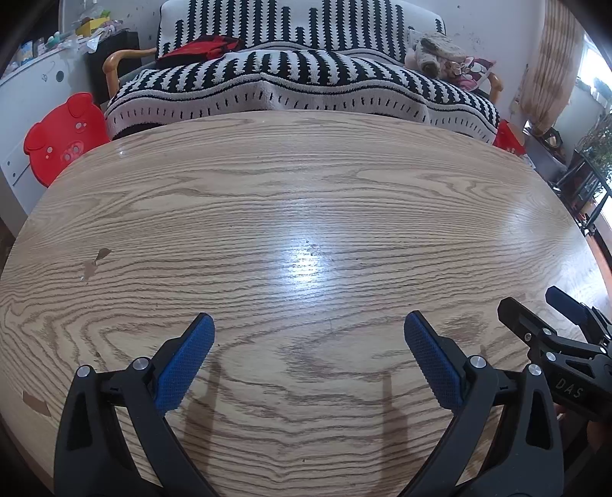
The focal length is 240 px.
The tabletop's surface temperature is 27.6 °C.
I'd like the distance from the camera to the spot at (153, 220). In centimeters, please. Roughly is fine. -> I'd estimate 19cm.
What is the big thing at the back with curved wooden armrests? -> A sofa with a patterned cover
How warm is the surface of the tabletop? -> 27.6 °C
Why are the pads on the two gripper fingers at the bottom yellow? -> Those pads are blue, not yellow.
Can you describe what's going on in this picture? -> A wood-grain surface with rounded corners fills most of the view, with nothing resting on the middle of it. Black gripper fingers with blue pads reach in from the bottom, and another black mechanical arm part comes in from the right. Behind it all is a seat draped in patterned fabric, with assorted household items around the room.
